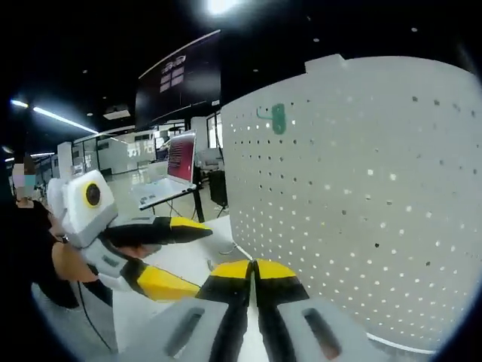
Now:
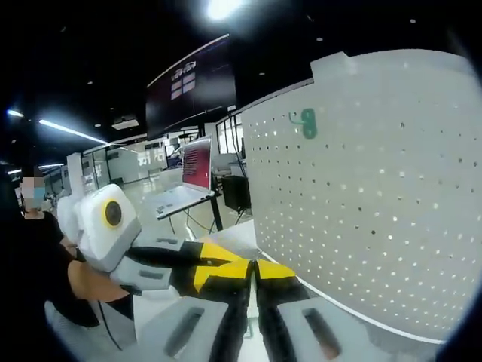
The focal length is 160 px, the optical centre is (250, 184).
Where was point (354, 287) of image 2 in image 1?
[335, 294]
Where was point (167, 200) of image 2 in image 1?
[150, 191]
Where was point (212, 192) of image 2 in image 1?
[194, 185]
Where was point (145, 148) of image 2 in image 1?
[135, 139]
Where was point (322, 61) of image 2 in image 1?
[317, 61]
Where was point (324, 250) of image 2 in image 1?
[305, 253]
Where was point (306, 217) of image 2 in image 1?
[286, 217]
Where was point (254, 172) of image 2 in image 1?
[232, 166]
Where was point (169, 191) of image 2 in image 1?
[154, 183]
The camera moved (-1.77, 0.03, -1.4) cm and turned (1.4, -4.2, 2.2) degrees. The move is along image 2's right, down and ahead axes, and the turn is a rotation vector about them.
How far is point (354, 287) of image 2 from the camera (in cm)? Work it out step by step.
In image 1: (335, 294)
Lens distortion: too large to triangulate
Depth by eye: about 17.7 cm
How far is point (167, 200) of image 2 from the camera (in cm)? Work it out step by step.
In image 1: (150, 191)
Lens distortion: too large to triangulate
Depth by eye: about 65.8 cm
